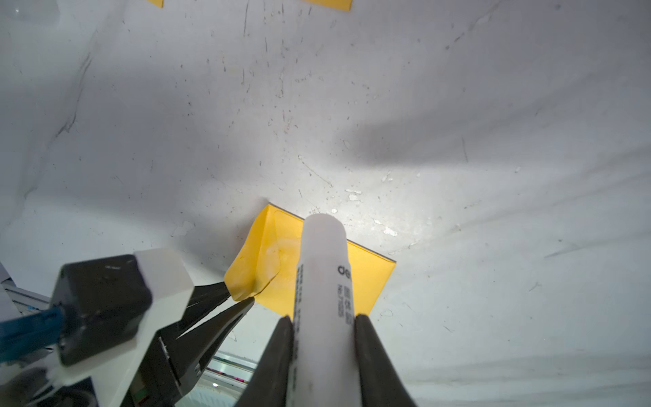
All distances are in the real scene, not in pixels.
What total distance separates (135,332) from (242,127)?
131 mm

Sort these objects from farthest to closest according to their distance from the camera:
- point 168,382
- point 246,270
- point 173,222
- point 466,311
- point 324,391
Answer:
point 173,222
point 246,270
point 466,311
point 168,382
point 324,391

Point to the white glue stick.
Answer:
[324, 275]

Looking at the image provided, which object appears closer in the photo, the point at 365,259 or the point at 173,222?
the point at 365,259

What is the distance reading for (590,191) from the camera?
12.4cm

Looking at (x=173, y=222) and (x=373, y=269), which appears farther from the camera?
(x=173, y=222)

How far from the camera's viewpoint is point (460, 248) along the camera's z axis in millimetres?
157

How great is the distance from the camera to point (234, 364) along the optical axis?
303 millimetres

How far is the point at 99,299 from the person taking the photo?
0.093m

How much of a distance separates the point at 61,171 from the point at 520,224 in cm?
44.5

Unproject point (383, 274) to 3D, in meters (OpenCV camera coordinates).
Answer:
(0.050, 0.056, 0.182)

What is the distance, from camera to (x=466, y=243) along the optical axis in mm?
155

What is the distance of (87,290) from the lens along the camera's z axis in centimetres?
9.4

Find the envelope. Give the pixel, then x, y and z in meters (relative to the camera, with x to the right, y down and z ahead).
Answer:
(370, 278), at (0.040, 0.061, 0.187)

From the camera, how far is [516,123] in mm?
124

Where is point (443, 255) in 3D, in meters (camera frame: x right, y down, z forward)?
(0.087, 0.037, 0.162)

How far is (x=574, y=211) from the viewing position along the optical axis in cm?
13.0

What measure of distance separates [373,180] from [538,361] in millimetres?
177

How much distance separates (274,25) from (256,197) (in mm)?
115
